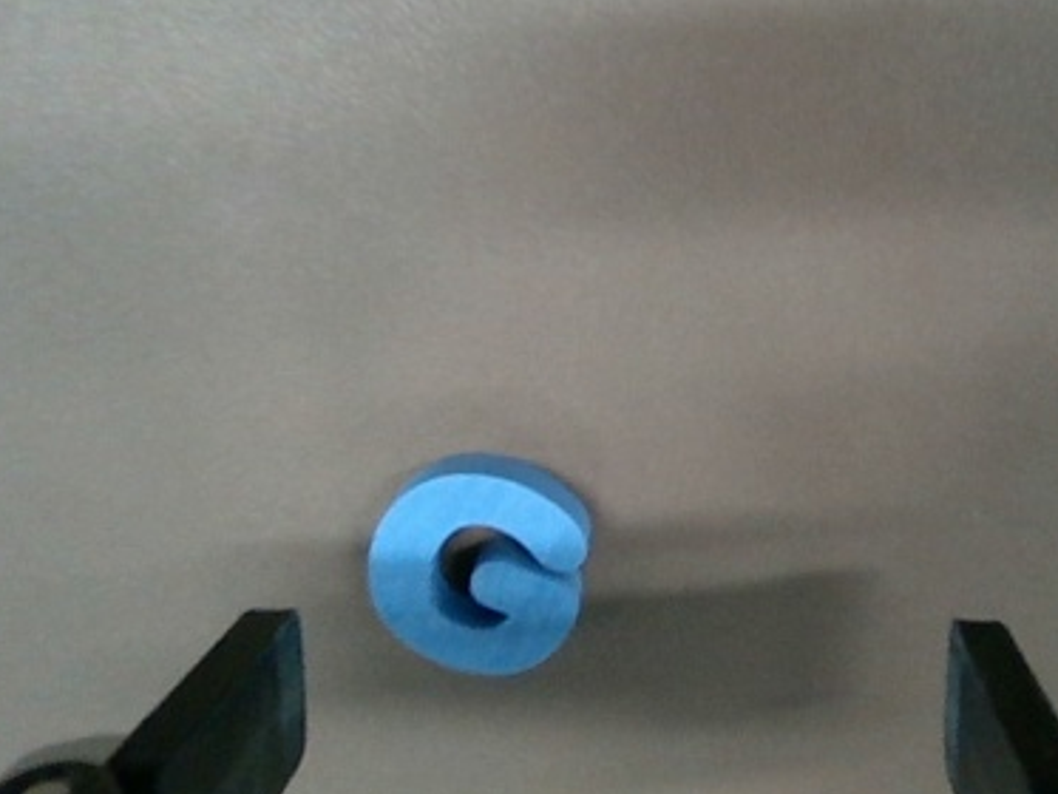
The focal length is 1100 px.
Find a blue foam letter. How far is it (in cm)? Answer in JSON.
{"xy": [511, 613], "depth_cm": 16.0}
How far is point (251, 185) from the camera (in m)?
0.155
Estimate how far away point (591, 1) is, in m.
0.149
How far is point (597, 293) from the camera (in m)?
0.158
